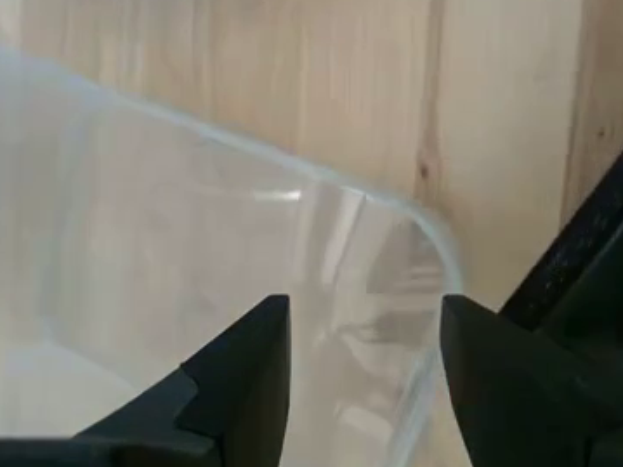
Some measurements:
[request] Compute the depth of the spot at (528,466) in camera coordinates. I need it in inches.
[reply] 2.8
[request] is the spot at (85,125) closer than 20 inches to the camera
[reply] Yes.
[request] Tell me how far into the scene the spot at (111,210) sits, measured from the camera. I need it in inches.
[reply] 9.7
